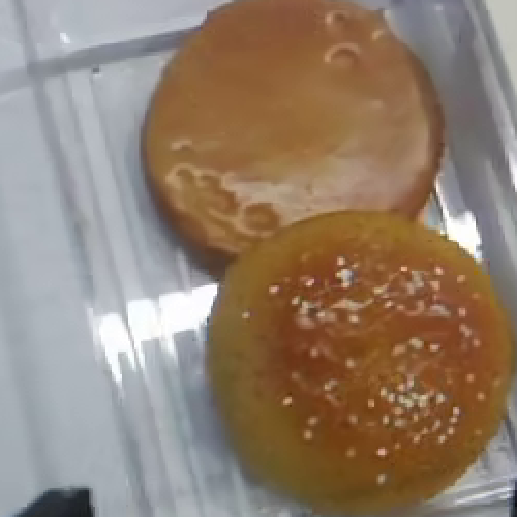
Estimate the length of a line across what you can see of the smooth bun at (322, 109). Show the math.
Real size ~ 9.4 cm
Edges: (142, 154), (429, 83)
Size in pixels = sqrt((429 - 142)**2 + (154 - 83)**2) = 296 px
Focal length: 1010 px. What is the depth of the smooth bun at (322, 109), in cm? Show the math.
Distance from the camera = focal length * real size / size in pixels = 1010 * 9.4 / 296 = 32.1 cm
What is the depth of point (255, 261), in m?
0.295
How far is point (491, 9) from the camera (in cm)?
34.8
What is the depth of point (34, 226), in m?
0.332
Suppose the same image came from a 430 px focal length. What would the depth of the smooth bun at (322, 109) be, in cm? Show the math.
Distance from the camera = focal length * real size / size in pixels = 430 * 9.4 / 296 = 13.7 cm
